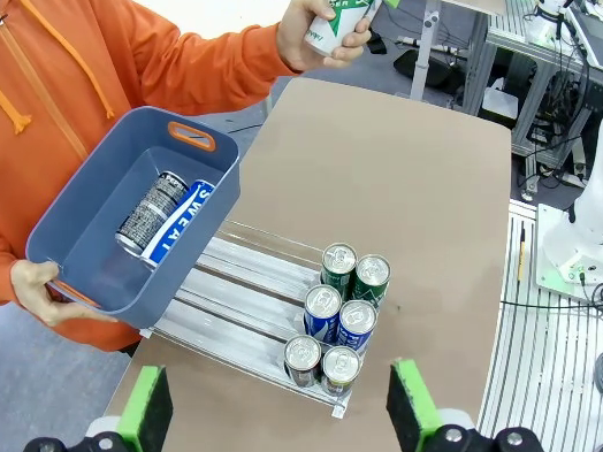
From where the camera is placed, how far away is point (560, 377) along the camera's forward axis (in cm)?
73.6

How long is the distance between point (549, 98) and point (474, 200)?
164.5 cm

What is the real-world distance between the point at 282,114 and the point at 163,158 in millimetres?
458

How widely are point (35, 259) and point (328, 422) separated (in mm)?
497

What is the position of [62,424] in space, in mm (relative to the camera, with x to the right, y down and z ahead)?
(-980, 819, 1364)

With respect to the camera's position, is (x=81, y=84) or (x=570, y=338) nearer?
(x=81, y=84)

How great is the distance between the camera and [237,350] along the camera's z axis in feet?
2.187

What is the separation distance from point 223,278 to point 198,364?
0.165m

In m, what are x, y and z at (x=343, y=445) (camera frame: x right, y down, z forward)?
(0.069, 0.342, 0.582)

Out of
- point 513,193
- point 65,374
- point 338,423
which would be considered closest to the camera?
point 338,423

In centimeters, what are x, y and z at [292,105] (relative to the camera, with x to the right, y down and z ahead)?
(-2.0, -30.7, 101.9)

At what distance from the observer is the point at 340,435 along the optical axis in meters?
0.592

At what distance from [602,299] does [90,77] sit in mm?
1122

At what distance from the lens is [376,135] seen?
3.119 feet

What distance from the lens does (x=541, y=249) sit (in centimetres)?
90.6

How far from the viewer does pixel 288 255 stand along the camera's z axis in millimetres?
772

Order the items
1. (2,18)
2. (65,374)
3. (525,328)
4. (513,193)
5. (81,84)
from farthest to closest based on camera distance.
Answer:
(513,193) → (65,374) → (525,328) → (81,84) → (2,18)

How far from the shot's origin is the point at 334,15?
0.435m

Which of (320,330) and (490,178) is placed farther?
(490,178)

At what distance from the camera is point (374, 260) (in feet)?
1.986

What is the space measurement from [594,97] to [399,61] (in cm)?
130.1

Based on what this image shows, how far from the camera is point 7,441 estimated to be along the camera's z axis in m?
1.289

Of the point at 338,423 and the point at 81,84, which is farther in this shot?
the point at 338,423
